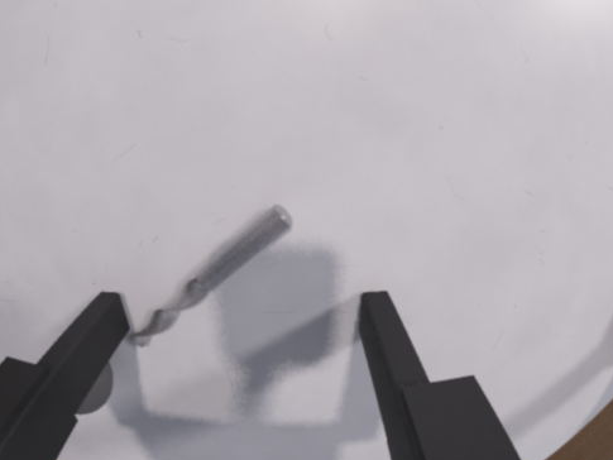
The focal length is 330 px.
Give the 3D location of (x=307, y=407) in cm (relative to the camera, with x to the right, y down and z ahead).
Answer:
(0.1, 9.2, 15.2)

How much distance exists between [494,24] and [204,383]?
20.5 centimetres

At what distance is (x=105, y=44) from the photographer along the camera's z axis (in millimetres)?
92

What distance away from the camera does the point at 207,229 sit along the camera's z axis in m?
0.12

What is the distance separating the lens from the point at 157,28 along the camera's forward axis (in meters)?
0.09

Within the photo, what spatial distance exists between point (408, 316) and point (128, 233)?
12.2 cm

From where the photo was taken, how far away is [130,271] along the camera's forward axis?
12.4cm

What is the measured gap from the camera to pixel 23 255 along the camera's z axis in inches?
4.80

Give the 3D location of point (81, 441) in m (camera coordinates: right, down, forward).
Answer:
(-0.183, 0.173, 0.180)

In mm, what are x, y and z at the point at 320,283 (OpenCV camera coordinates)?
(5, 21, 126)

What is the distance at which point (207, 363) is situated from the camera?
14.1 centimetres

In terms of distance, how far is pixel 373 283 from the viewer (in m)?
0.13

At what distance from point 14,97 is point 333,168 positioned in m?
0.15

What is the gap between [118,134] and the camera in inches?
4.11

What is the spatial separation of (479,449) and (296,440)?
0.14 metres

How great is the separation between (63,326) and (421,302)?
0.18 meters

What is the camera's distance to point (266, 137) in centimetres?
10.6
